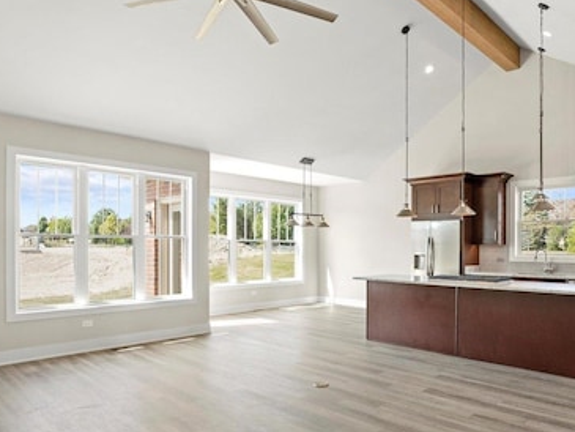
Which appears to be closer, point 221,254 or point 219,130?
point 219,130

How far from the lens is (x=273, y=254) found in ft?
32.1

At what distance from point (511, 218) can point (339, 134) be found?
10.3ft

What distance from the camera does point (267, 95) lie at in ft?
20.5

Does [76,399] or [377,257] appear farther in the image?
[377,257]

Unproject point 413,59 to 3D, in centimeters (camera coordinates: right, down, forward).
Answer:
(183, -223, 660)

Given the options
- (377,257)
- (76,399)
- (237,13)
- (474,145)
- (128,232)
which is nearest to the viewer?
(76,399)

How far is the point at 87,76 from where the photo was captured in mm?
5126

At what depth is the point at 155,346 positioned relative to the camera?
6096 mm

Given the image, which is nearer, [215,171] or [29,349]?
[29,349]

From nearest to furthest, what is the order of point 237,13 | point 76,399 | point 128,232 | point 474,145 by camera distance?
point 76,399, point 237,13, point 128,232, point 474,145

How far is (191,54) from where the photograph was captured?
5.17 m

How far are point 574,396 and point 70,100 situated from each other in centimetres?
591

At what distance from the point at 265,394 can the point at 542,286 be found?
3129mm

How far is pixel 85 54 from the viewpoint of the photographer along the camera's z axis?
484cm

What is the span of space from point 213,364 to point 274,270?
191 inches

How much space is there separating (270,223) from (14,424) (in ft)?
21.8

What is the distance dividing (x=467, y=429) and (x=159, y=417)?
2.29 meters

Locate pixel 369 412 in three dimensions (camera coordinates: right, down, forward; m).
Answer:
(0.65, 1.54, 3.44)

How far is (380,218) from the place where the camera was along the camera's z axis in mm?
9298

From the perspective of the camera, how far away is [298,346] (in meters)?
5.85

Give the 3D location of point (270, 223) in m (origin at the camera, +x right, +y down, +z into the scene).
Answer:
(-0.33, 0.17, 9.74)

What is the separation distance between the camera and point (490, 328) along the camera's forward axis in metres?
4.85
